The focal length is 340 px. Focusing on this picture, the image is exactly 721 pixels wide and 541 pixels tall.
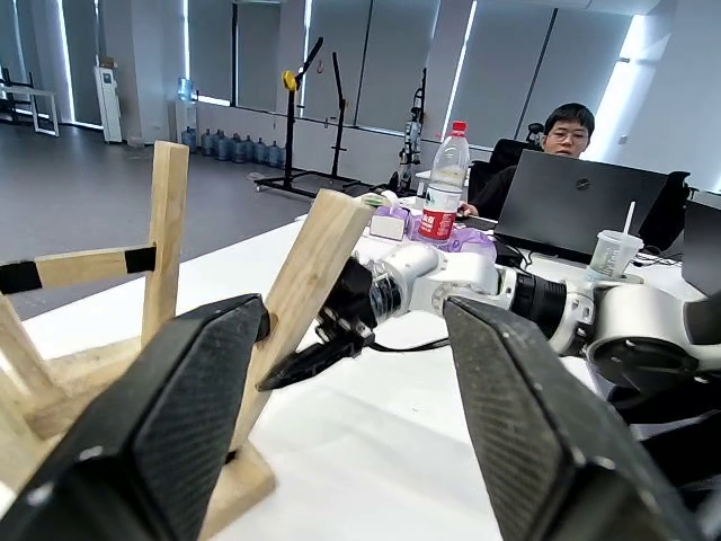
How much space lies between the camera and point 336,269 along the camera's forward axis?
0.217 metres

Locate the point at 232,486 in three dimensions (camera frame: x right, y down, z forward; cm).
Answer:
(-9.6, 15.0, 25.8)

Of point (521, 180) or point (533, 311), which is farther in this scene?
point (521, 180)

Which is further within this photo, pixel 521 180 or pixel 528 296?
pixel 521 180

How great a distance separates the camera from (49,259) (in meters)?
0.228

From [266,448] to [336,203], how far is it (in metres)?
0.239

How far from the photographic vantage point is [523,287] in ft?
1.032

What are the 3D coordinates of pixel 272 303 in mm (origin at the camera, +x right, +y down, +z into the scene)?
(-60, 11, 233)

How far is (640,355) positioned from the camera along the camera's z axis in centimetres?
26.7

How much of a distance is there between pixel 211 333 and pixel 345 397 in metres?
0.341

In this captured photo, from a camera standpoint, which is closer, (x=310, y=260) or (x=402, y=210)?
(x=310, y=260)

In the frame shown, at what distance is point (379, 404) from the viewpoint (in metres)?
0.393

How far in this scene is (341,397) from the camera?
1.286 ft

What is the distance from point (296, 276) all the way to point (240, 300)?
0.434 ft

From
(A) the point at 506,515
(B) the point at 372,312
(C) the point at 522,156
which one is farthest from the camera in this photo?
(C) the point at 522,156

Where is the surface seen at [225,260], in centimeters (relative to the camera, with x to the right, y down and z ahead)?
(-25.8, -5.2, 65.8)

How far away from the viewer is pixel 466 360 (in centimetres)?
8.3

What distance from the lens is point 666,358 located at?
260 mm

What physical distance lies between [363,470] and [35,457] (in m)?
0.239

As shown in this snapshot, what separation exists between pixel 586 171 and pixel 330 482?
0.983 metres

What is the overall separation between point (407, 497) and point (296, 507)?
96 millimetres

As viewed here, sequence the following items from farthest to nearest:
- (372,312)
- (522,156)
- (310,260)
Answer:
(522,156), (372,312), (310,260)

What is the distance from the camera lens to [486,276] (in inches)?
12.24
